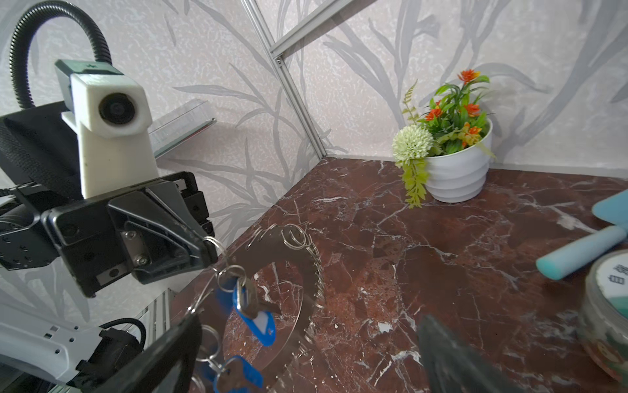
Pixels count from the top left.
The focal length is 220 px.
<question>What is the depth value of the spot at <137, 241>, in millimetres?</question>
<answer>about 162 mm</answer>
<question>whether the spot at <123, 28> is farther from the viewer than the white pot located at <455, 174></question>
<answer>yes</answer>
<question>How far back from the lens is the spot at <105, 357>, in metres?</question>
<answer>about 0.375 m</answer>
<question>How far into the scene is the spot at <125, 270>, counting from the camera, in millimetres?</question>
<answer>about 177 mm</answer>
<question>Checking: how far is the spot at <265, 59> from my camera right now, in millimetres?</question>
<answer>about 770 mm</answer>
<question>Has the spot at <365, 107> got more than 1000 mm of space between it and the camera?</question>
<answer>no</answer>
